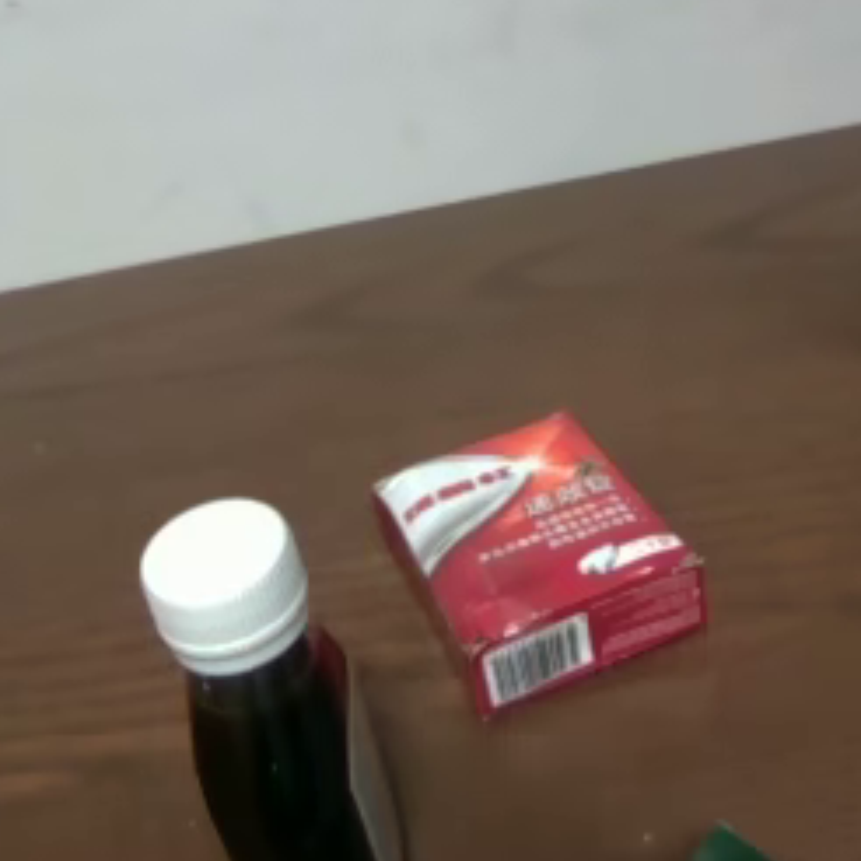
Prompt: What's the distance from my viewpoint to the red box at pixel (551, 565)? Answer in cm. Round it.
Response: The camera is 32 cm from the red box at pixel (551, 565).

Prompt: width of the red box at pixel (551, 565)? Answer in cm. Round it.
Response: 7 cm wide.

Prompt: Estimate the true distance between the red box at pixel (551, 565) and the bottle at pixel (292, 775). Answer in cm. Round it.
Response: Around 11 cm.

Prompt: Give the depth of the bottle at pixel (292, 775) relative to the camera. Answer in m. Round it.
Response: 0.23 m, roughly.

